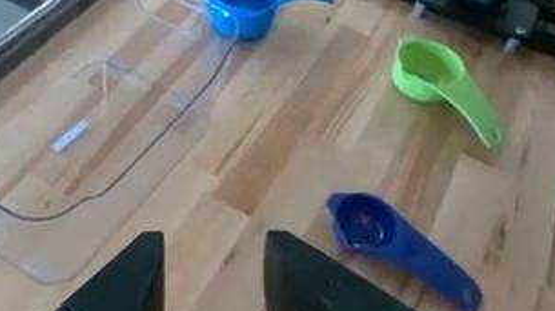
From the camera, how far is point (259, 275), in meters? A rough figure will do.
0.46m
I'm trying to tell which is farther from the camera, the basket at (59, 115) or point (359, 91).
Point (359, 91)
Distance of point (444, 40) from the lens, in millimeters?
708mm
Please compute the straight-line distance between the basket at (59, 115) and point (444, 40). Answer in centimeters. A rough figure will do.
44cm
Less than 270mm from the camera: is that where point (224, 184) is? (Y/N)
N
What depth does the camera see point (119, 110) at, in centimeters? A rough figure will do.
54cm
